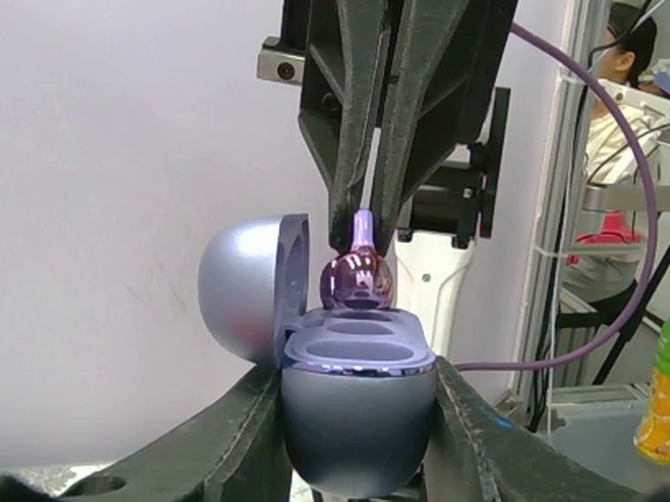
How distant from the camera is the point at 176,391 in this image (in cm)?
78.6

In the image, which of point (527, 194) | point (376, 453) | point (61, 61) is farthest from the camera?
point (527, 194)

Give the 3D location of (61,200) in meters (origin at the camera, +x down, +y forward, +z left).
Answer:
(-0.052, 0.699, 0.289)

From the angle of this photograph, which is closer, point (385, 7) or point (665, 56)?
point (385, 7)

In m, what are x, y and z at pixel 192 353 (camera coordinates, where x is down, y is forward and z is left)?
(0.123, 0.775, 0.169)

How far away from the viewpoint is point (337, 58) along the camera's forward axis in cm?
19.6

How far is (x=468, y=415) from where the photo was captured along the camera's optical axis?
0.10 meters

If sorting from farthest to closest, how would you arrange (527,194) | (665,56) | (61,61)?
(665,56) > (527,194) > (61,61)

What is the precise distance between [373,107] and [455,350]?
0.71 meters

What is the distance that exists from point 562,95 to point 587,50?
0.06m

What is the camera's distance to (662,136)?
0.66 m

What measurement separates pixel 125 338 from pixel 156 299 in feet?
0.20

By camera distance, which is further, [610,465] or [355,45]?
[610,465]

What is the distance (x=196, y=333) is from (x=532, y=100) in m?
0.48

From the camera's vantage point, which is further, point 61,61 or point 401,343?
point 61,61

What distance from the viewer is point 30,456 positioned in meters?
0.78

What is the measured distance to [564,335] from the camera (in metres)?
1.15

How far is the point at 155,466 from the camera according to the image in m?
0.08

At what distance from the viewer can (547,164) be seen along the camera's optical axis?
0.77m

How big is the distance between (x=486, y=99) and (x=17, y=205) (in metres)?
0.62

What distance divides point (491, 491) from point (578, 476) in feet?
0.04

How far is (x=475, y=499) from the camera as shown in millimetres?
74

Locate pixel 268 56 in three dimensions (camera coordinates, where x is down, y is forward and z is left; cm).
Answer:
(-6.5, 22.1, 2.2)
